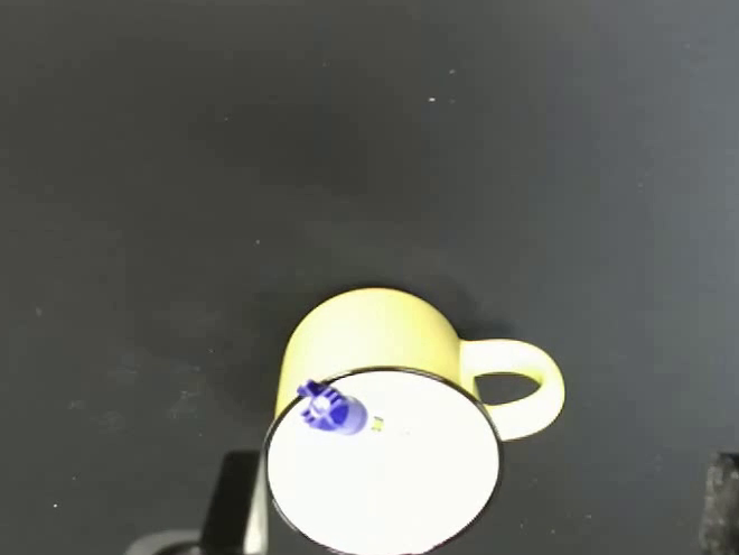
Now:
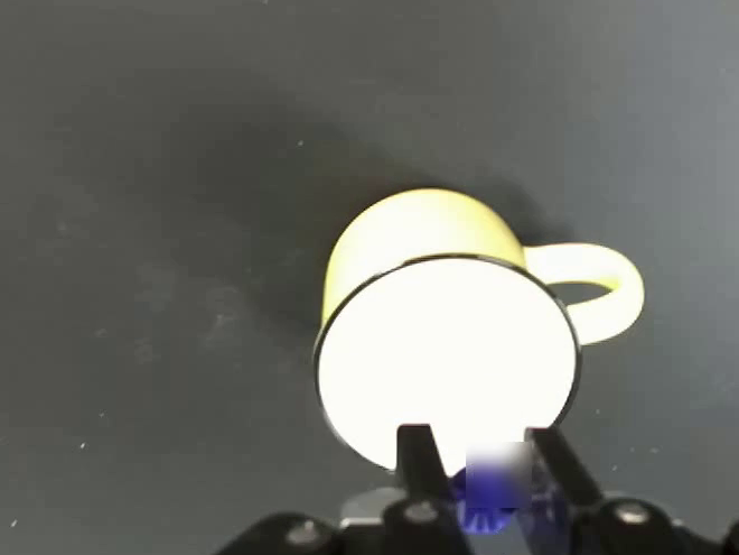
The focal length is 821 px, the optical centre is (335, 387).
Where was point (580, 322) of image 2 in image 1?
[502, 422]
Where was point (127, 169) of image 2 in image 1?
[99, 262]
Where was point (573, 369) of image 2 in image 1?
[497, 465]
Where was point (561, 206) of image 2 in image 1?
[499, 303]
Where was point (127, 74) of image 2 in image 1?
[100, 180]
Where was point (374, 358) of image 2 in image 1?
[317, 453]
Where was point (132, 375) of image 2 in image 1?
[100, 442]
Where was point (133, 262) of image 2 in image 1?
[103, 343]
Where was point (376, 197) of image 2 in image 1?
[329, 293]
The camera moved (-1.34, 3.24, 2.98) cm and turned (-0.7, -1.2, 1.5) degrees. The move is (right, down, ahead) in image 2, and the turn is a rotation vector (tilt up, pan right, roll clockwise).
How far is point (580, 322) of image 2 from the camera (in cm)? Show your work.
Same point in image 1: (502, 422)
Lens distortion: small
With the camera's turn undone = (502, 422) rotated by (0.7, 1.2, -1.5) degrees = (521, 407)
Shift in y = 407 - 322 = 85 px
Pixels from centre = 407 - 387 = 20 px
Depth = (focal length × move down - pixels from centre × move ahead) / shift = (821 × 3.24 - 20 × 2.98) / 85 = (2660.04 - 59.6) / 85 = 2600.44 / 85 = 30.6 cm
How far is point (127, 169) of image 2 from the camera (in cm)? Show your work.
Same point in image 1: (99, 262)
Lens distortion: small
With the camera's turn undone = (99, 262) rotated by (0.7, 1.2, -1.5) degrees = (114, 258)
Shift in y = 258 - 169 = 89 px
Pixels from centre = 258 - 387 = -129 px
Depth = (focal length × move down - pixels from centre × move ahead) / shift = (821 × 3.24 - (-129) × 2.98) / 89 = (2660.04 - (-384.42)) / 89 = 3044.46 / 89 = 34.2 cm
